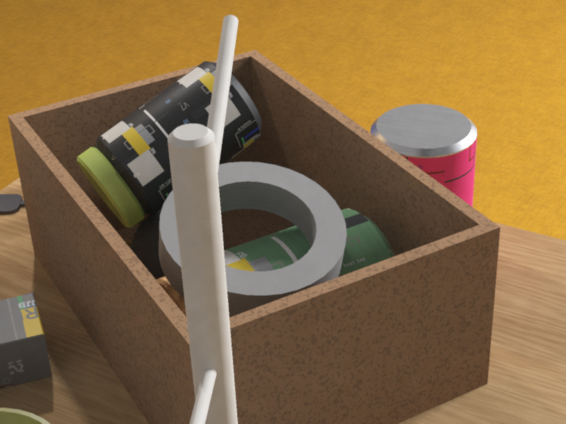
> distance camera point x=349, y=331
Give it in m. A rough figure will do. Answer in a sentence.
I'd estimate 0.62 metres.
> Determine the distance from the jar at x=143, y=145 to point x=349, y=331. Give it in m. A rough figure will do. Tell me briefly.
approx 0.20 metres
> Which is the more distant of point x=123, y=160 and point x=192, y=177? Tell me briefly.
Point x=123, y=160, I'd say.
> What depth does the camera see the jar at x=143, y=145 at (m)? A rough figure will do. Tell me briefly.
Approximately 0.73 metres.
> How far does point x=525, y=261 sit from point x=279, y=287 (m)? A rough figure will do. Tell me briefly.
About 0.26 metres.
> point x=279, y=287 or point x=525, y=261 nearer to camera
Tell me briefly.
Looks like point x=279, y=287.
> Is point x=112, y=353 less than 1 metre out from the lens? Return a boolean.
true
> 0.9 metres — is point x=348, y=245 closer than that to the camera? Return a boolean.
true
